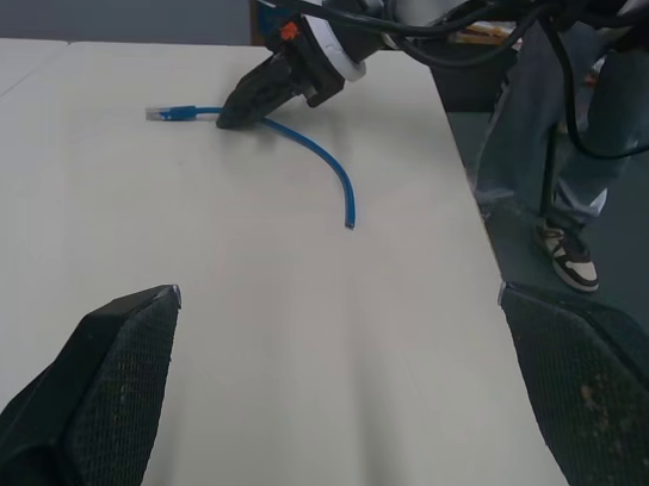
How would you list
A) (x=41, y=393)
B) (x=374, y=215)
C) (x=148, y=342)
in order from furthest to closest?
(x=374, y=215), (x=148, y=342), (x=41, y=393)

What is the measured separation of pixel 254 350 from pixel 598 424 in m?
0.16

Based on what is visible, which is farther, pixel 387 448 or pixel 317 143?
pixel 317 143

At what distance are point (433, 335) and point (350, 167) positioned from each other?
15.2 cm

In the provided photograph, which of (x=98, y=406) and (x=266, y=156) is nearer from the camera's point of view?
(x=98, y=406)

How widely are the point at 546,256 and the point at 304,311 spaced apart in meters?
1.12

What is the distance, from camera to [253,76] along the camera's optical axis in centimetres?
34.7

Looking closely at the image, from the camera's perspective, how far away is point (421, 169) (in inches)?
13.55

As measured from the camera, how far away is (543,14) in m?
0.27

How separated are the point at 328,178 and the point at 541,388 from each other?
25.6cm

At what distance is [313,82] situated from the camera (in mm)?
338

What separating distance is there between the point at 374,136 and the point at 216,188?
13.6 centimetres

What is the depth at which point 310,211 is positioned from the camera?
0.30 meters

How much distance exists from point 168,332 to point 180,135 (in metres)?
0.30

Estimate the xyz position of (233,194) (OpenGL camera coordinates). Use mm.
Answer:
(-60, 32, -309)

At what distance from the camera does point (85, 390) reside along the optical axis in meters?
0.06

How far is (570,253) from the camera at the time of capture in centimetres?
115.5

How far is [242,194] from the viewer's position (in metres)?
0.31

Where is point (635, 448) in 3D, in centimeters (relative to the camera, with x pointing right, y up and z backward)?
(4.2, -2.8, -6.4)

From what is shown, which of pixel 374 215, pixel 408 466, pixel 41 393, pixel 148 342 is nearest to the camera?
pixel 41 393

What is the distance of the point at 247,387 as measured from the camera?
0.652 ft

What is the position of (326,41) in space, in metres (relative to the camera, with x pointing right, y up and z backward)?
(0.001, 0.134, -0.315)

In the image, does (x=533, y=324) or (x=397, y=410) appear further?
(x=397, y=410)
